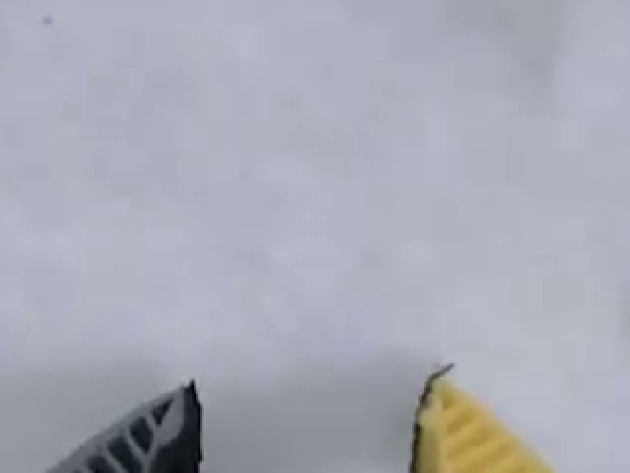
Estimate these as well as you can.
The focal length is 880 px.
Q1. From the camera's point of view, which is nearer: pixel (303, 432) or pixel (157, 403)? Reply in plain English.
A1. The nearer one is pixel (157, 403).

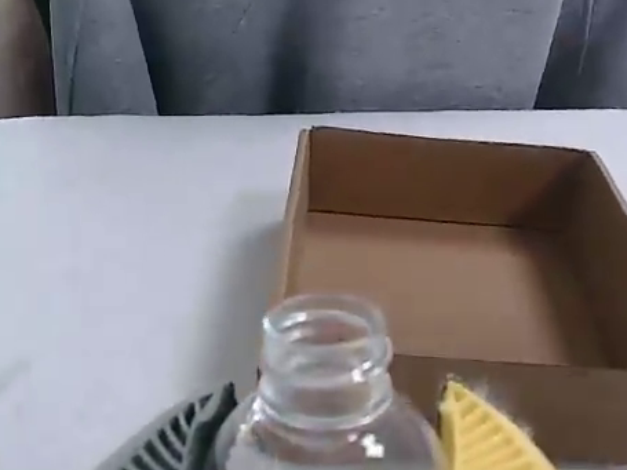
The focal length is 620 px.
Q2. From the camera's point of view, which is nearer: pixel (520, 334) or pixel (568, 99)? Reply in plain English.
A2. The nearer one is pixel (520, 334).

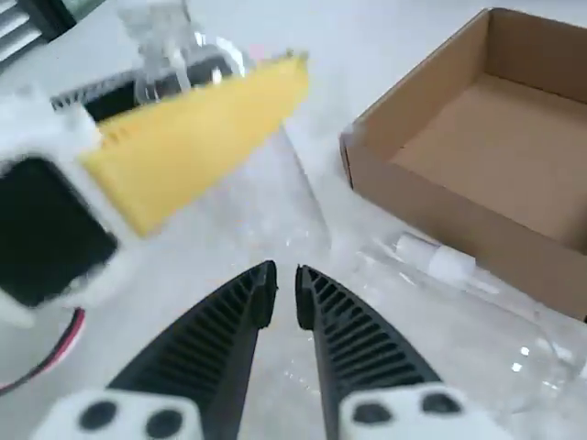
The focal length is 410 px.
Q3. From the camera's point of view, which is nearer: pixel (226, 276) or pixel (486, 399)? Reply in plain English.
A3. The nearer one is pixel (486, 399).

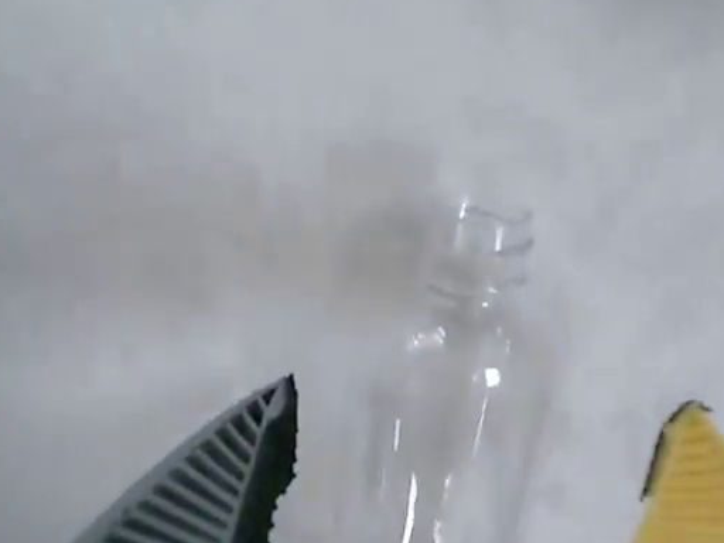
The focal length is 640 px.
Q4. From the camera's point of view, which is nearer: pixel (437, 51) or pixel (711, 317)? Reply in plain English.
A4. The nearer one is pixel (437, 51).

